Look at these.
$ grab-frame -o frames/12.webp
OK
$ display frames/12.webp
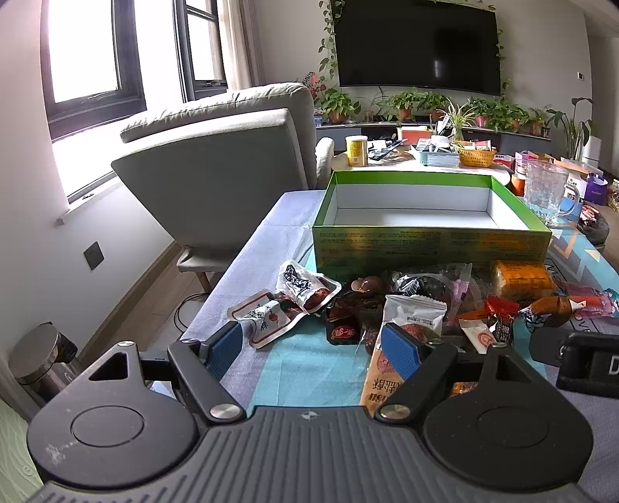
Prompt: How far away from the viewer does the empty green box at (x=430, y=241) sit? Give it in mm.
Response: 277

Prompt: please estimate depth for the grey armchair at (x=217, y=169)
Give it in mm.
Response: 714

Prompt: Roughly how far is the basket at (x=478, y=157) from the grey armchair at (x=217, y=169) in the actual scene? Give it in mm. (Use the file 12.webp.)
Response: 991

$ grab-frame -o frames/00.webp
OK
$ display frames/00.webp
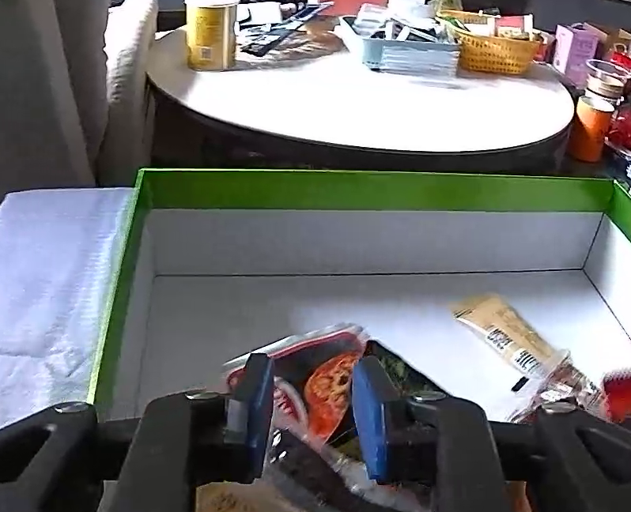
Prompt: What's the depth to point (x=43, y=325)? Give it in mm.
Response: 289

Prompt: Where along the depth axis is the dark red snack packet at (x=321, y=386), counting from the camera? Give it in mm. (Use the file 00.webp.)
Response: 235

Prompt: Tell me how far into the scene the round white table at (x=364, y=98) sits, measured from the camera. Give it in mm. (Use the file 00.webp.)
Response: 851

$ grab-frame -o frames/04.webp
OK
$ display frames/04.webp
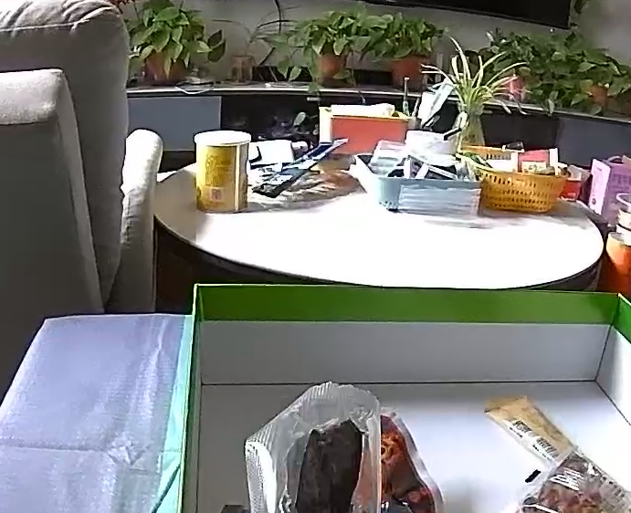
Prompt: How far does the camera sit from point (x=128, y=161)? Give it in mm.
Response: 1006

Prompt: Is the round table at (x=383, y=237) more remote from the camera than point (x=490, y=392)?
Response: Yes.

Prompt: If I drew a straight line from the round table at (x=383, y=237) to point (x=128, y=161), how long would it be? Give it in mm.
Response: 396

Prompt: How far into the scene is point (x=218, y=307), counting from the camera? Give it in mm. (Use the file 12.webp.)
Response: 309

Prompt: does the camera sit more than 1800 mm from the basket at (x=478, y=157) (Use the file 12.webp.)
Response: No.

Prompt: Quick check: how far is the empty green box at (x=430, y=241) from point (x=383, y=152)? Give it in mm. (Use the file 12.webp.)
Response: 969

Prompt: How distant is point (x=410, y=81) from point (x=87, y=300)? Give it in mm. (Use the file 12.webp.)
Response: 2832

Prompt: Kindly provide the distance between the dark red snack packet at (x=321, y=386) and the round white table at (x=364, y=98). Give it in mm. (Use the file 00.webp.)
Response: 682

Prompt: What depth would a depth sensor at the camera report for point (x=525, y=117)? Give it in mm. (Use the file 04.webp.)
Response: 2651

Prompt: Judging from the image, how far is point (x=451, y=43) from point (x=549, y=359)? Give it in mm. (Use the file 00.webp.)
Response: 793

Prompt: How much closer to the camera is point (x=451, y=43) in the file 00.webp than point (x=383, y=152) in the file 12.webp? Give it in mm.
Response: 177

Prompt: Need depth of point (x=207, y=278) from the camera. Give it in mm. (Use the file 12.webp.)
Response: 1231

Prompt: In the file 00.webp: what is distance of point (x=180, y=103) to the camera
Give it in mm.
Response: 805

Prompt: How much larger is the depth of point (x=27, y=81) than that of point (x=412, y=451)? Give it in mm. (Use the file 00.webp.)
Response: 361

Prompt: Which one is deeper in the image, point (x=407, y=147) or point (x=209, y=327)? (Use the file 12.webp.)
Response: point (x=407, y=147)

